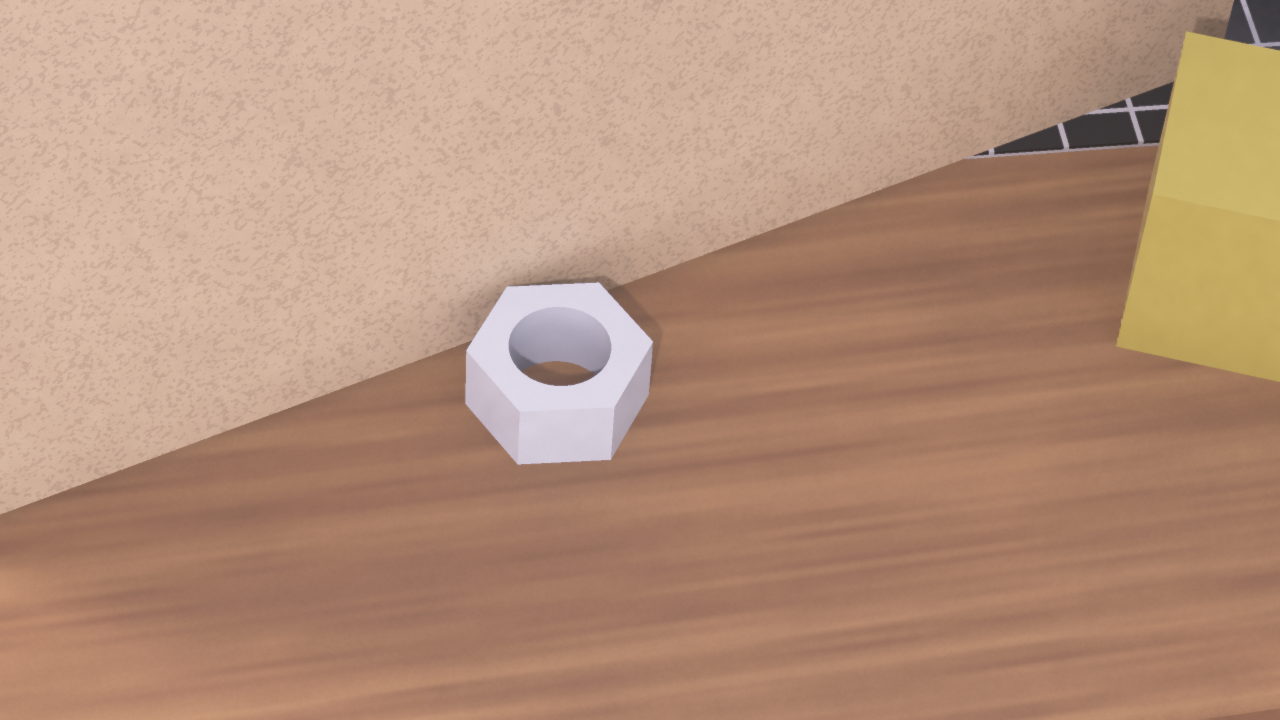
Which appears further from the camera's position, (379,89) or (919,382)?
(919,382)

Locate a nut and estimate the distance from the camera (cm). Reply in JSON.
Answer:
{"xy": [563, 336], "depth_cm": 70.4}

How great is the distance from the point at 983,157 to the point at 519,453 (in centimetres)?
13.1

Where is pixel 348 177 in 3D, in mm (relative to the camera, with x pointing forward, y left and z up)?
(654, 55, 34)

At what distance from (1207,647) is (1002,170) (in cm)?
12.7

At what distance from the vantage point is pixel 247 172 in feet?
2.098

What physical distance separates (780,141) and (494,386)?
0.265ft

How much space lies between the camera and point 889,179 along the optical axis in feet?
2.432

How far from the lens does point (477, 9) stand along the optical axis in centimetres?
63.8

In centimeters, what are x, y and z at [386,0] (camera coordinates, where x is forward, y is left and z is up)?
(62.4, 4.5, 6.4)

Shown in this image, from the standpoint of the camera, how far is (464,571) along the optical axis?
2.217 ft

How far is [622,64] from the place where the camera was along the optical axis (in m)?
0.670

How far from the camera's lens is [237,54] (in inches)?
24.23

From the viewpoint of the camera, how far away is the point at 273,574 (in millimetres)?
673

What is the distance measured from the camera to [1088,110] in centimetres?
75.9

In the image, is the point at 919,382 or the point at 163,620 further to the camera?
the point at 919,382

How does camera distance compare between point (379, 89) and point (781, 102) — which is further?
point (781, 102)

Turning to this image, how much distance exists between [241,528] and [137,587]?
0.024 m
